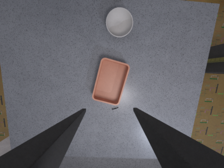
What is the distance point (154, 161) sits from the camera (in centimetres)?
56.8

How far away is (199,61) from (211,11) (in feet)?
0.817

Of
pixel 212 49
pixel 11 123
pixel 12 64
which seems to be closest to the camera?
pixel 12 64

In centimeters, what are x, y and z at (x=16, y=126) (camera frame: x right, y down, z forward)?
(-55.7, 24.8, 50.8)

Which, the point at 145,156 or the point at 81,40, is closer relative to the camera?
the point at 81,40

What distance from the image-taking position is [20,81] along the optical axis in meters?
0.470

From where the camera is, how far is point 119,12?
411 millimetres

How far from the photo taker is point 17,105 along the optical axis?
0.489m

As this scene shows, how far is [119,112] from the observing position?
1.675 ft

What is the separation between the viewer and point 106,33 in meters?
0.445

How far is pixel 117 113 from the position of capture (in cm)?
51.2

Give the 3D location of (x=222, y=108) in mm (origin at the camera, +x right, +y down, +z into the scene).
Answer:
(1737, 388, 1368)

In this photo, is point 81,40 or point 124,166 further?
point 124,166

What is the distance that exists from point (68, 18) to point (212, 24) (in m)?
0.736

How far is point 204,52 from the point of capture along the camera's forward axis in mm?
472

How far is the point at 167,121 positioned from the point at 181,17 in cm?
57.1

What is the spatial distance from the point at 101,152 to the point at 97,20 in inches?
29.97
